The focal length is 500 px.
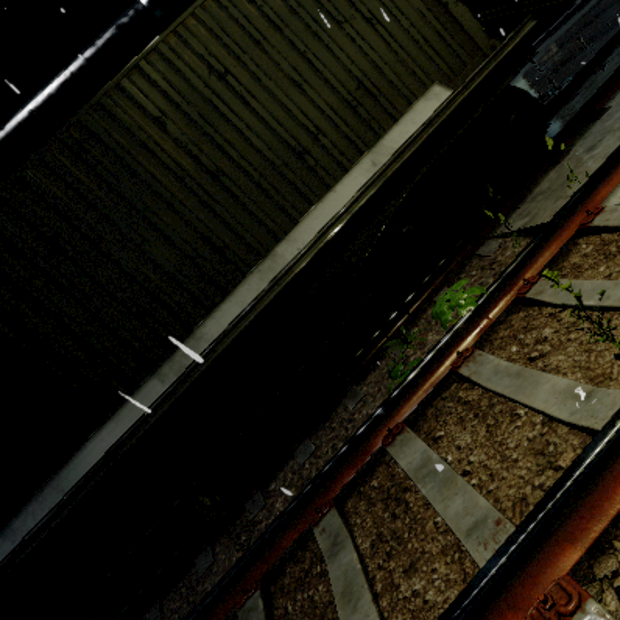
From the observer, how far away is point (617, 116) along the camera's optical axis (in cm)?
534

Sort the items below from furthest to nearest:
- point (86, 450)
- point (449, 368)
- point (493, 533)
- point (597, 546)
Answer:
point (86, 450) > point (449, 368) > point (493, 533) > point (597, 546)

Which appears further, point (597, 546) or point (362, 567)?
point (362, 567)

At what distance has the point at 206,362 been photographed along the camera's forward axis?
5.52 meters

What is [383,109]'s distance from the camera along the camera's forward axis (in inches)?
230

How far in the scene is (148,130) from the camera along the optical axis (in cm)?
563

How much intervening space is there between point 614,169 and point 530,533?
11.1ft

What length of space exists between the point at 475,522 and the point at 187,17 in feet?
18.8

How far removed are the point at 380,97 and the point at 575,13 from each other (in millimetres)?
27809

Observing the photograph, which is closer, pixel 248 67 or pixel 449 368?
pixel 449 368

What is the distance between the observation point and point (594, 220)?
3.64 m

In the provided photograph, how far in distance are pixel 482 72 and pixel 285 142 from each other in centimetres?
244

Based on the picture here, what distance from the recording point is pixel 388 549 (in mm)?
2814

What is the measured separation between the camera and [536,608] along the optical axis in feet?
5.20

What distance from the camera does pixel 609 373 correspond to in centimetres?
238

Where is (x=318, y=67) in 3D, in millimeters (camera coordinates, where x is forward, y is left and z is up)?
(5751, -125, 2736)

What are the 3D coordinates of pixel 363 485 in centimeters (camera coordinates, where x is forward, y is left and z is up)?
(370, -42, -133)

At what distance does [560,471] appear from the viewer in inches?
85.6

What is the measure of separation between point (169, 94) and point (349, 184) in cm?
215

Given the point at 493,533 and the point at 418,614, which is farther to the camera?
the point at 418,614

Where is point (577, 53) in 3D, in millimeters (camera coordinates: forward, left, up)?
(13949, -7788, 7431)

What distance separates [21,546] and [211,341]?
9.19 ft

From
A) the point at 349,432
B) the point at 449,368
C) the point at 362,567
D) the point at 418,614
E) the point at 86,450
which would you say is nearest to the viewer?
the point at 418,614
